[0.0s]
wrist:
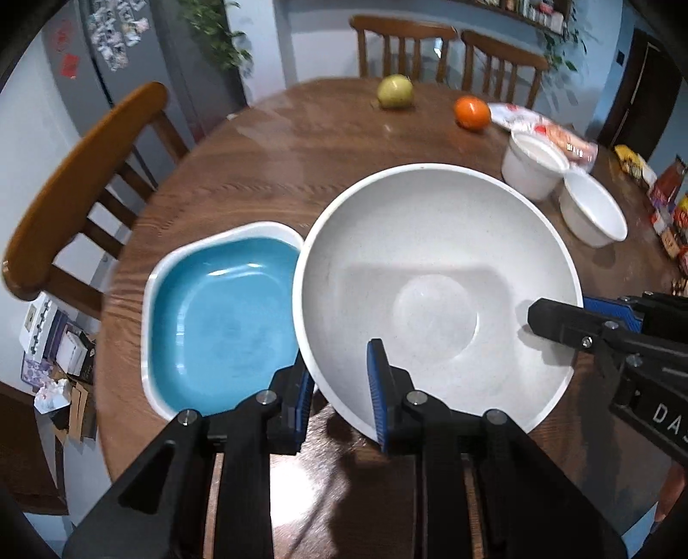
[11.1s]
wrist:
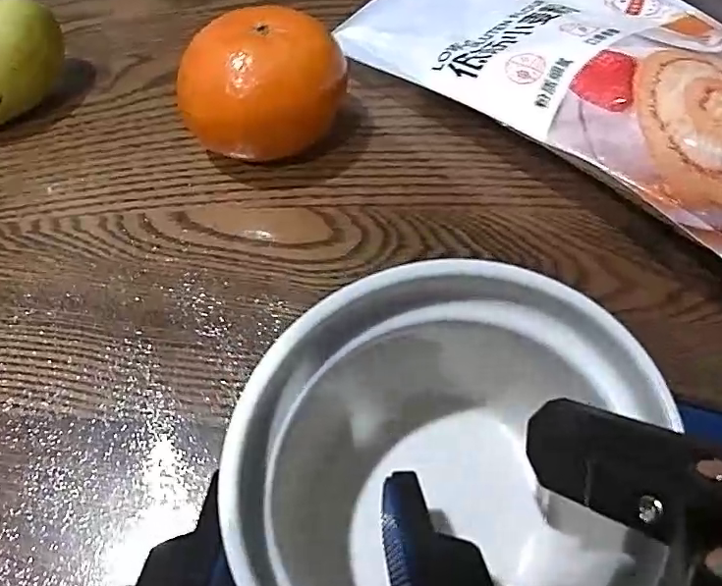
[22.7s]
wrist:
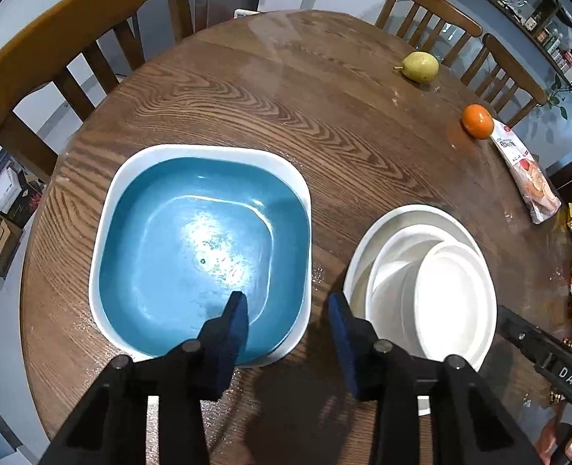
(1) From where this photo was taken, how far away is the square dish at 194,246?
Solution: Roughly 160 mm.
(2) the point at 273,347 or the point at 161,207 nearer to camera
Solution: The point at 273,347.
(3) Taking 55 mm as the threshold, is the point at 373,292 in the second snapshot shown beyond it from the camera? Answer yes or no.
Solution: Yes.
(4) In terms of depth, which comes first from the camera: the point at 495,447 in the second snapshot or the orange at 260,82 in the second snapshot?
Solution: The point at 495,447 in the second snapshot.
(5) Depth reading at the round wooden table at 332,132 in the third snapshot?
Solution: Roughly 234 mm.
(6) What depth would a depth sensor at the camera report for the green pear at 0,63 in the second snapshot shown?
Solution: Roughly 206 mm.
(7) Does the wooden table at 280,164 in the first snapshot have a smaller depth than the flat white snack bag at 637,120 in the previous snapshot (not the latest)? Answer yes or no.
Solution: No.
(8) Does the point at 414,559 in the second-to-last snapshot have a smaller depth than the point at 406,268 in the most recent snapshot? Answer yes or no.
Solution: Yes.
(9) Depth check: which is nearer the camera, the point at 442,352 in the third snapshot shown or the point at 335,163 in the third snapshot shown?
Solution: The point at 442,352 in the third snapshot shown.
